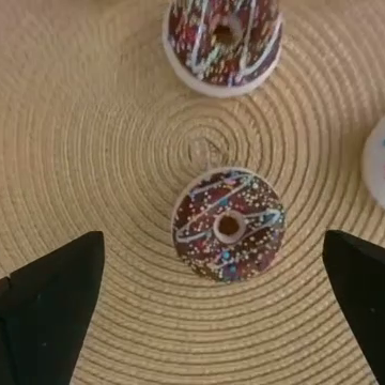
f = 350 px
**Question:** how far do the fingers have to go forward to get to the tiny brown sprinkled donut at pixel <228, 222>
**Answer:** 3.7 centimeters

